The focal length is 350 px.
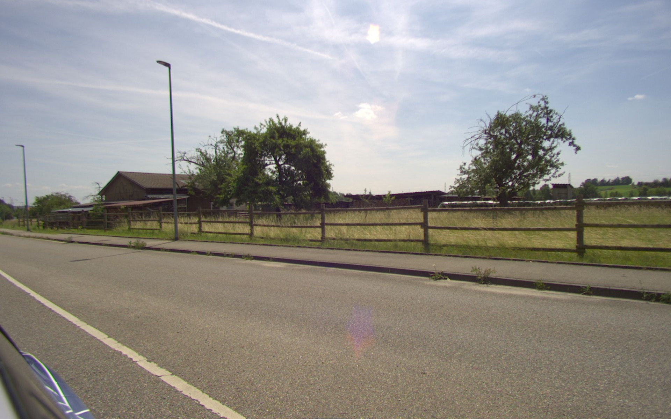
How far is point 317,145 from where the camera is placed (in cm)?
2641

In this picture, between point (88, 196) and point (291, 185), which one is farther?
point (88, 196)

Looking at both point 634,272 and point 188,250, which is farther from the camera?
point 188,250

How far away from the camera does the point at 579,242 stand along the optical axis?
8619 mm

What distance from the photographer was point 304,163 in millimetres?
24817

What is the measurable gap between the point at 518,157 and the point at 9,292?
2545cm

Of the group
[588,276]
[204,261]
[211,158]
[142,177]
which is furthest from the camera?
[142,177]

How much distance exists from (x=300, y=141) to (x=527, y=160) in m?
15.9

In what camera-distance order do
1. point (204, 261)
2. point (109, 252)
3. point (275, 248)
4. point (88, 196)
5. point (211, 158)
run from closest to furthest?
point (204, 261) → point (275, 248) → point (109, 252) → point (211, 158) → point (88, 196)

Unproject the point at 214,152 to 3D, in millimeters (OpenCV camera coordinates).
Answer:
(-11514, -5444, 34705)

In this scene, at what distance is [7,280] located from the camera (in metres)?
8.28

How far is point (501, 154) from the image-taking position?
23203mm

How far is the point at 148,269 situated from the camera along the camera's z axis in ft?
31.2

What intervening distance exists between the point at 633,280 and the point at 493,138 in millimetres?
19354

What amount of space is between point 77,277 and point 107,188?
4825cm

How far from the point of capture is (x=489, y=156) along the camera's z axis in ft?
72.4

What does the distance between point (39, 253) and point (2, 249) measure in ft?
15.6

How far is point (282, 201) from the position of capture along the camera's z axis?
23766 mm

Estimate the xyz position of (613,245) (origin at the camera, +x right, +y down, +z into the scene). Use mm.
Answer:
(6379, 830, 7867)

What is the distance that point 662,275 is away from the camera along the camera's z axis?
6.35 metres

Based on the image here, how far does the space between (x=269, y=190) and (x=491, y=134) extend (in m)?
15.8

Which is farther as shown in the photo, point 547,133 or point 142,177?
point 142,177

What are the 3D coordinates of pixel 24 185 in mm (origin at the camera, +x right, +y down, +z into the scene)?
(-29591, -2149, 33780)
